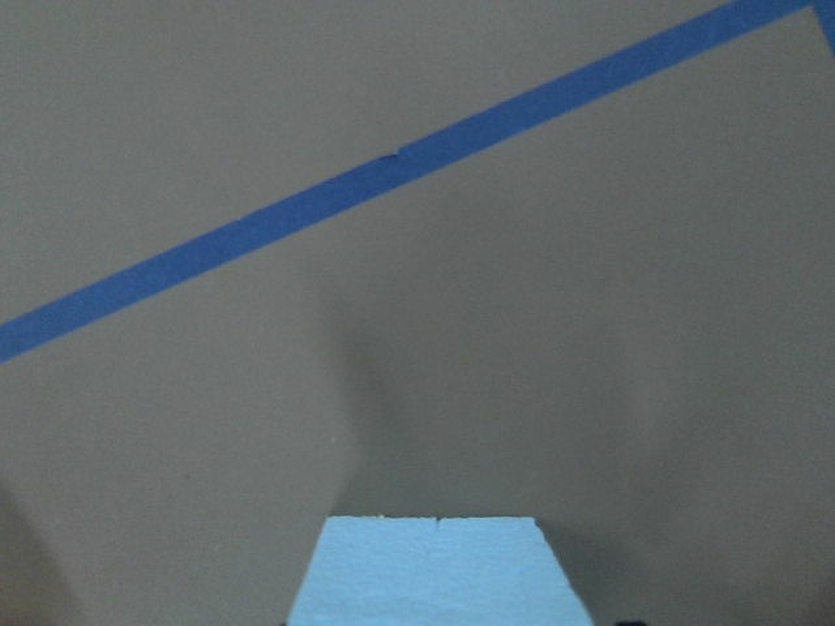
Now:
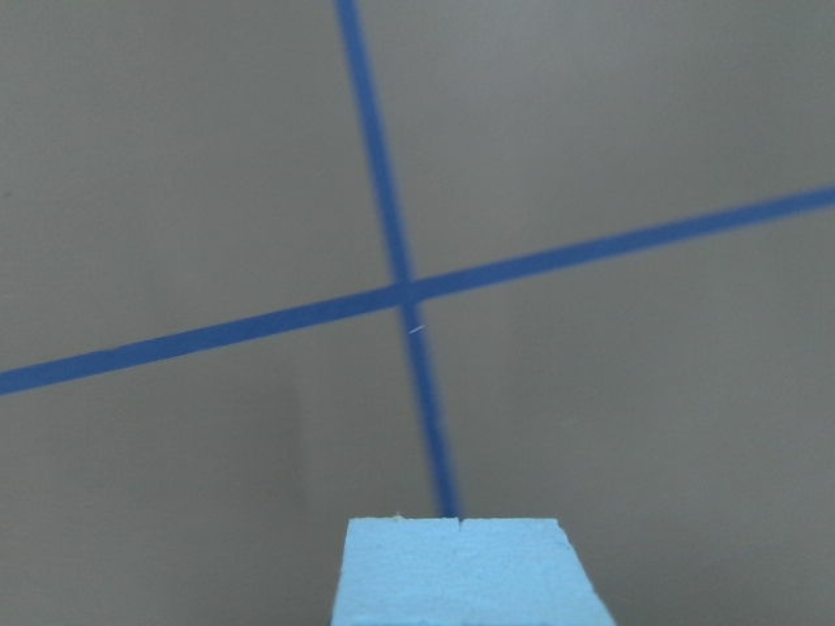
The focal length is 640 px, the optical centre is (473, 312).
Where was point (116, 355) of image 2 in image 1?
[349, 189]
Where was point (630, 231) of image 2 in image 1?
out of view
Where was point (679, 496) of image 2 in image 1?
out of view
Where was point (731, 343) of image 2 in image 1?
out of view
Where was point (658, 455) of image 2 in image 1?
out of view
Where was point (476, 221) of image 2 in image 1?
out of view
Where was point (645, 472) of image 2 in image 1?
out of view
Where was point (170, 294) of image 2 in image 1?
[408, 88]
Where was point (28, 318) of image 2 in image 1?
[217, 155]
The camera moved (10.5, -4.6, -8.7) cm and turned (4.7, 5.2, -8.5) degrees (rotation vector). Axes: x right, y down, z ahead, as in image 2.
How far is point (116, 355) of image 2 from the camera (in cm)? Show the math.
Match in image 1: (349, 189)
Lens distortion: small
With the camera's turn undone = (349, 189) rotated by (-4.7, -5.2, 8.5) degrees = (306, 219)
Disparity in x = 306 - 116 = 190 px
Pixels from centre = 306 - 473 = -167 px
Depth = (focal length × move right - pixels from centre × move ahead) / disparity = (640 × 10.5 - (-167) × (-8.7)) / 190 = (6720 - 1452.9) / 190 = 5267.1 / 190 = 27.7 cm
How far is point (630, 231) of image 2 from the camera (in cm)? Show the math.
Match in image 1: out of view, so can't triangulate
Estimated depth ≈ 30.2 cm
